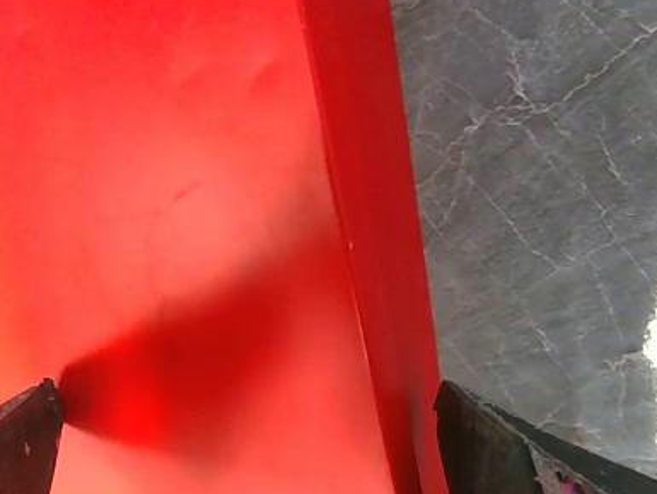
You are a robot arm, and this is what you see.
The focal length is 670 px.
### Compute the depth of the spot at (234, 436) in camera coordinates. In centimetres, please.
Roughly 12.6 cm from the viewpoint.

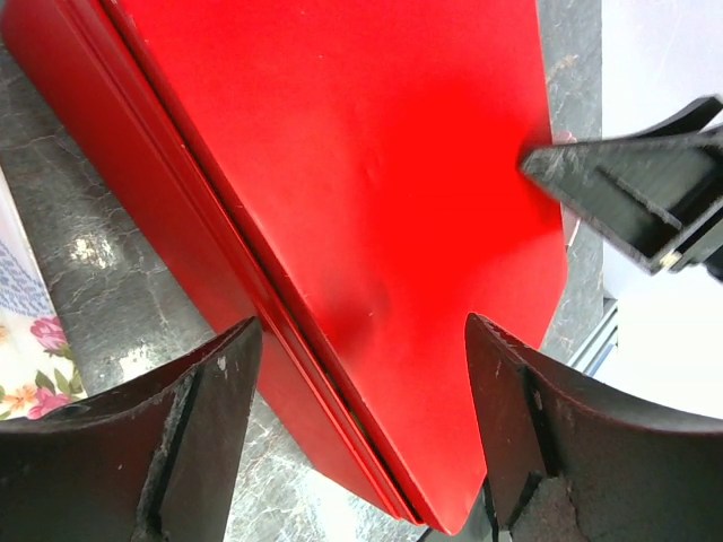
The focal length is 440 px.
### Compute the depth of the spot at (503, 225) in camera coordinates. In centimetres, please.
Roughly 21.9 cm from the viewpoint.

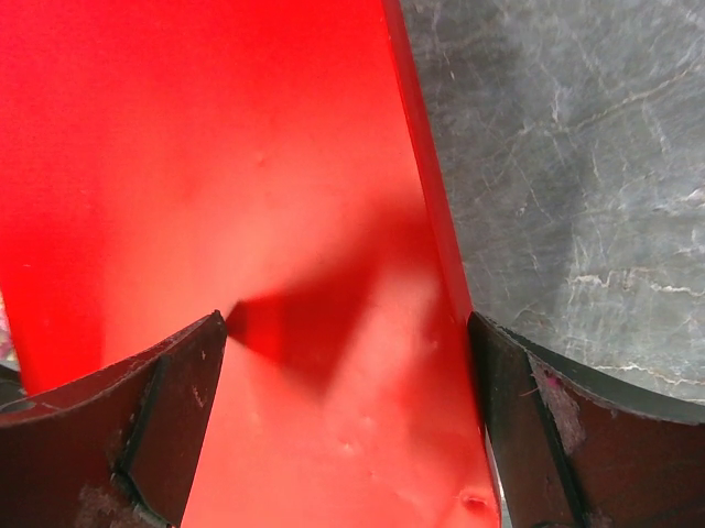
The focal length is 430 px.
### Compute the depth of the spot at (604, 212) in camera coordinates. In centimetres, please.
Roughly 17.6 cm from the viewpoint.

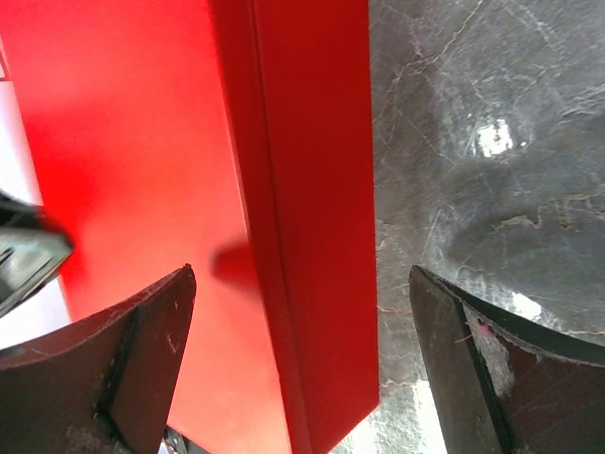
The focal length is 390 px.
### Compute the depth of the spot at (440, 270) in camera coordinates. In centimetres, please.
Roughly 16.1 cm from the viewpoint.

